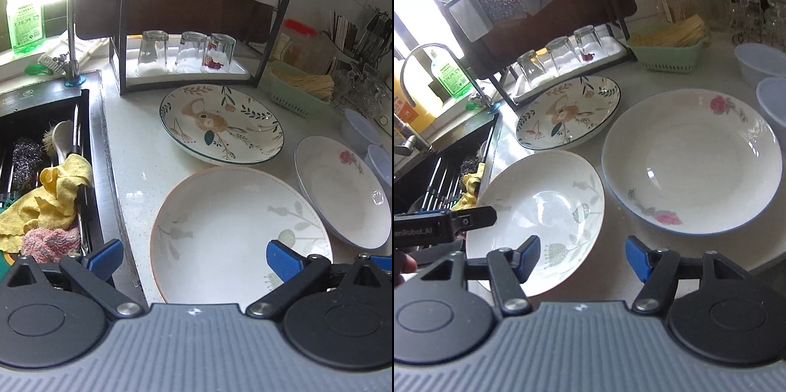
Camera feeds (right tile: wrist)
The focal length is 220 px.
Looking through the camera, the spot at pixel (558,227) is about 252 mm away.
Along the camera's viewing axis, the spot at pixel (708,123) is 244 mm out.
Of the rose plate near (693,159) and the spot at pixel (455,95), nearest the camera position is the rose plate near (693,159).
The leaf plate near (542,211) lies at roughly 273 mm from the camera.
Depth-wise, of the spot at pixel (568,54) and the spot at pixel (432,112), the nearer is the spot at pixel (568,54).
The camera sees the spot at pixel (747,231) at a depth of 174 mm.
